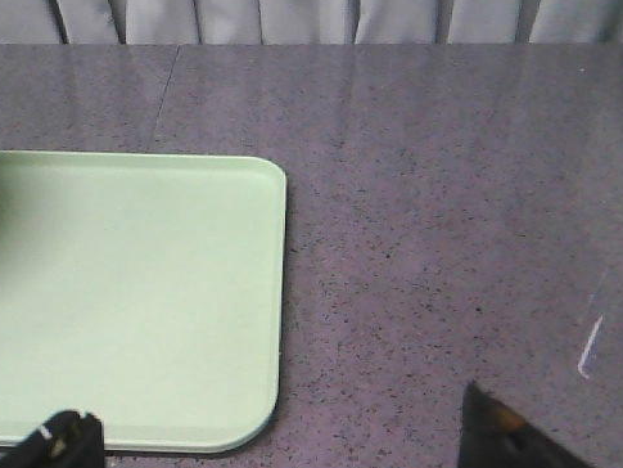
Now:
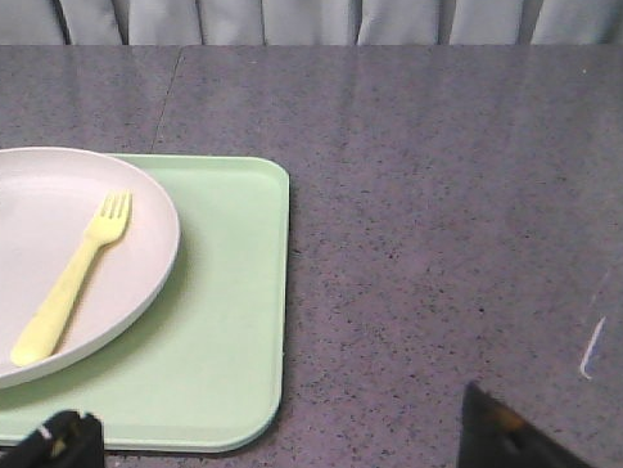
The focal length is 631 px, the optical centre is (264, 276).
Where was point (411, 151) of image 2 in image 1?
[409, 150]
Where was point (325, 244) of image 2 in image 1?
[322, 244]
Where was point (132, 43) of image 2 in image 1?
[130, 42]
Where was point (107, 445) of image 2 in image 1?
[106, 445]
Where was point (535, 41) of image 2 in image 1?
[532, 40]
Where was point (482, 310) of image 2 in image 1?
[479, 309]
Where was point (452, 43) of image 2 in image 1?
[450, 41]
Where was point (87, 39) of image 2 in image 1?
[84, 38]
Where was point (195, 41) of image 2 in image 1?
[193, 40]
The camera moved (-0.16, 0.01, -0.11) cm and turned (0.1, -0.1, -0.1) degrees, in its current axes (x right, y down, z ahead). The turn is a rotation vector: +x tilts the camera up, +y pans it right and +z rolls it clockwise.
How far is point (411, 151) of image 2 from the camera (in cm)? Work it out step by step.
Match in image 1: (409, 150)
Lens distortion: small
With the camera's turn undone = (409, 150) rotated by (-0.1, 0.1, 0.1) degrees = (410, 151)
Shift in x = 410 - 411 = -1 px, too small to triangulate
Depth ≈ 52.9 cm
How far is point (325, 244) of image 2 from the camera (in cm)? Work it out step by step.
Match in image 1: (322, 244)
Lens distortion: small
With the camera's turn undone = (322, 244) rotated by (-0.1, 0.1, 0.1) degrees = (323, 245)
Shift in x = 323 - 325 = -2 px, too small to triangulate
Depth ≈ 43.9 cm
